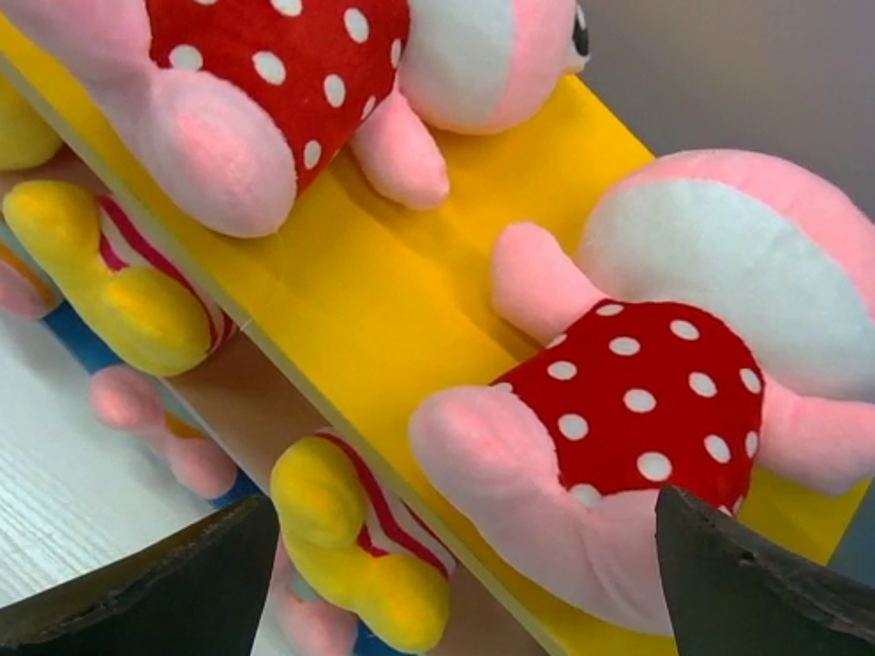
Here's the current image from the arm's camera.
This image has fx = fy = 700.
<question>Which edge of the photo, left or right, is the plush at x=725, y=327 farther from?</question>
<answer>left</answer>
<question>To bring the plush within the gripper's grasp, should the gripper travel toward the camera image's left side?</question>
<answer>no</answer>
